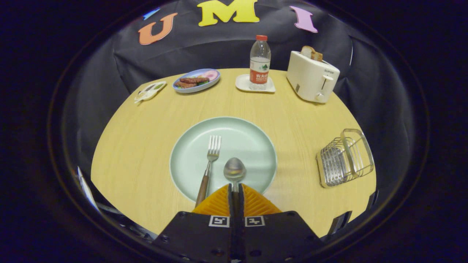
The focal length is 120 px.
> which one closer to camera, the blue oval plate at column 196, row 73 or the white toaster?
white toaster
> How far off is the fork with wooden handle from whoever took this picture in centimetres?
25.2
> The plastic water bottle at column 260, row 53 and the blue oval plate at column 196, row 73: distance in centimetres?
35.9
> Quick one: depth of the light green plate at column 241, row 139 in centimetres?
25.9
